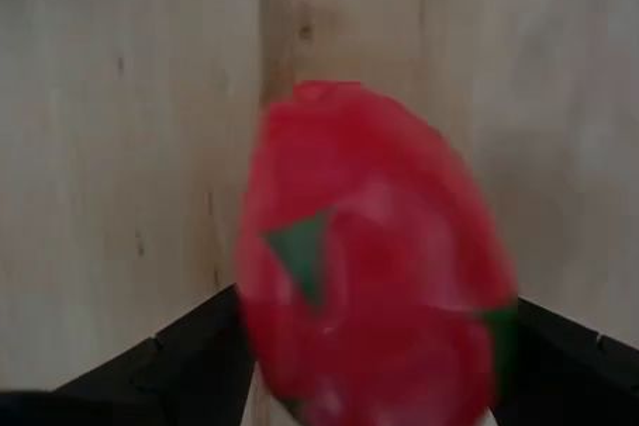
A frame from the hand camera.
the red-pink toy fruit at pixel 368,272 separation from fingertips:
1.7 inches.
